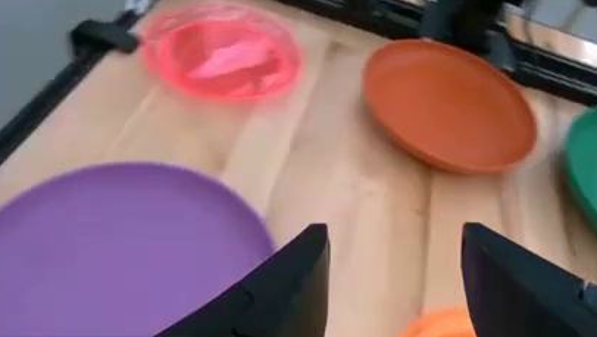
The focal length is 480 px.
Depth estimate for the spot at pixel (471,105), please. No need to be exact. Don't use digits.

Fifty-two centimetres.

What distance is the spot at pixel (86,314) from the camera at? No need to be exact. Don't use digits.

Thirty-two centimetres.

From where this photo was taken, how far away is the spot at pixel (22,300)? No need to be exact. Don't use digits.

Thirty-two centimetres.

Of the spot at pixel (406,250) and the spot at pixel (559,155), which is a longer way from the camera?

The spot at pixel (559,155).

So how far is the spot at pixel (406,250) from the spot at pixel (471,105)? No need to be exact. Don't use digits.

Twenty-two centimetres.

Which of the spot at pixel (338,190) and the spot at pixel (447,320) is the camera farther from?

The spot at pixel (338,190).

